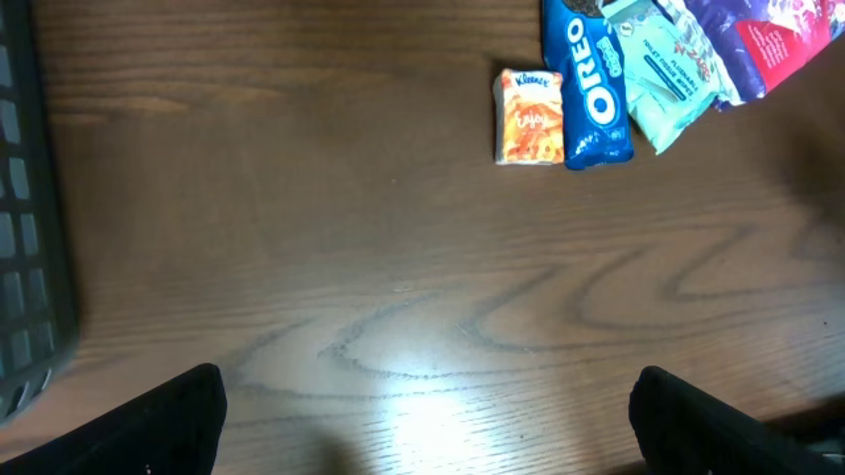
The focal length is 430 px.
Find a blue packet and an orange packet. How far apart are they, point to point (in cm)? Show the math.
Blue packet: at (582, 50), depth ≈ 34.0 cm
Orange packet: at (526, 90), depth ≈ 33.4 cm
Difference in the image plane ≈ 5.8 cm
Depth difference = 34.0 - 33.4 = 0.6 cm
Total distance = sqrt(difference in the image plane^2 + depth difference^2) = sqrt(5.8^2 + 0.6^2) = 5.8 cm
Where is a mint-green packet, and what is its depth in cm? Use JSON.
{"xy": [674, 83], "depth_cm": 34.6}
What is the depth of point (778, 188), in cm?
40.5
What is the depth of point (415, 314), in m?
0.363
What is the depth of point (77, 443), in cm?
6.1
